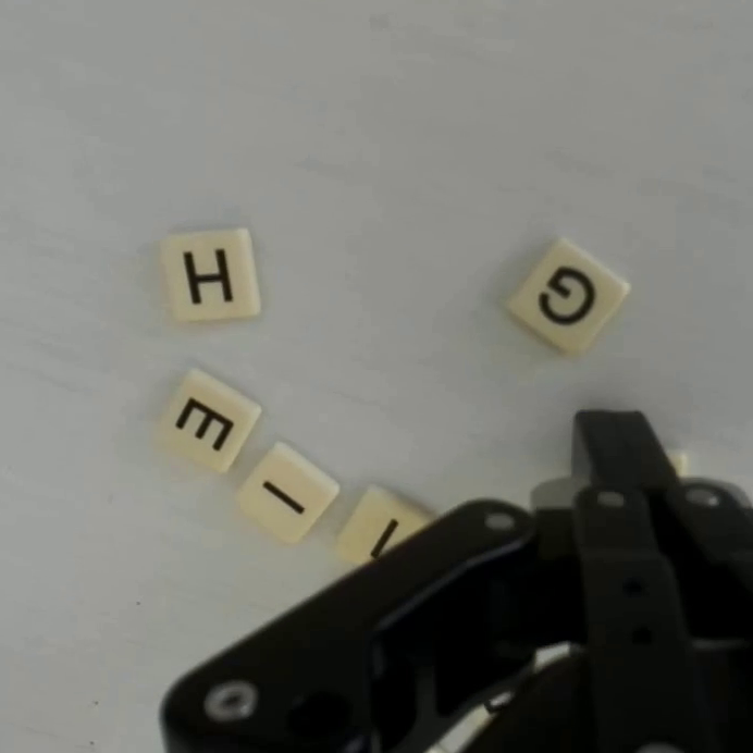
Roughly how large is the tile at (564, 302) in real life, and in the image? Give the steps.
Actual size ≈ 2.0 cm
Edges: (540, 336), (597, 260)
Size in the image = √((597 - 540)² + (336 - 260)²) = 95 px
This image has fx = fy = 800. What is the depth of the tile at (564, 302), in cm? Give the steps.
Depth = focal length · actual size / size in the image = 800 · 2.0 / 95 = 16.8 cm
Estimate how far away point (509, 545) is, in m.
0.115
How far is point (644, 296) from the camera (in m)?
0.168
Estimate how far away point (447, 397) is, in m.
0.177
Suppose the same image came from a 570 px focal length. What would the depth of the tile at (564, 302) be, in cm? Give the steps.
Depth = focal length · actual size / size in the image = 570 · 2.0 / 95 = 12.0 cm
